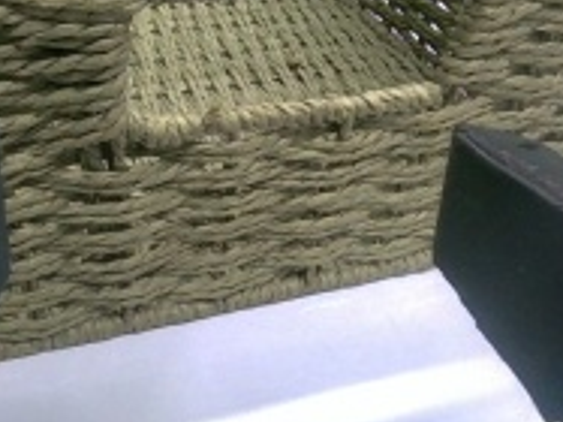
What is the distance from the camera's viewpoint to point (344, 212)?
7.28 inches

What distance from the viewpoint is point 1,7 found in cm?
10.4

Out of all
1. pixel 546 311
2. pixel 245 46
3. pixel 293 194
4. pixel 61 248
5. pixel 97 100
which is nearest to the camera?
pixel 546 311

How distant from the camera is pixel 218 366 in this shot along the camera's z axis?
0.18 meters

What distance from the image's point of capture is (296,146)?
6.32 inches

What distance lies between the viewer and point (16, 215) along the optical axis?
137 mm

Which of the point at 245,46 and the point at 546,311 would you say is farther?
the point at 245,46

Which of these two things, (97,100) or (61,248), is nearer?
(97,100)

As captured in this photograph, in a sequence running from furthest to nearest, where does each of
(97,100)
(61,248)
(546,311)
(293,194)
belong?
(293,194)
(61,248)
(97,100)
(546,311)

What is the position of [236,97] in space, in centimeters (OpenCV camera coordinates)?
(-1.9, -4.6, 26.5)

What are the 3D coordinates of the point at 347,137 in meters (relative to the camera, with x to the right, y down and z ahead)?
(0.016, -0.018, 0.165)

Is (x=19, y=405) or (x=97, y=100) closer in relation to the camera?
(x=97, y=100)

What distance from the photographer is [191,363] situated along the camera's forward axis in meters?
0.17

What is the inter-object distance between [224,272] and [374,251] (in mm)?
49

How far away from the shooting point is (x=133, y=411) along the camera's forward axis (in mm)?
162

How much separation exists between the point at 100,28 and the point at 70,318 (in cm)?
8.2

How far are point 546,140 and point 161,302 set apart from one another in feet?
0.40

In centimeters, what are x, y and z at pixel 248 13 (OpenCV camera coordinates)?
(-1.7, -9.7, 32.2)

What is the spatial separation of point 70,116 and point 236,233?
2.38 inches

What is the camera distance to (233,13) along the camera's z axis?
31.9 centimetres

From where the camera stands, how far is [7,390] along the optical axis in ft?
0.52

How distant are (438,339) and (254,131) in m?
0.09

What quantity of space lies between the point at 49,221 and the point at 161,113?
114 millimetres
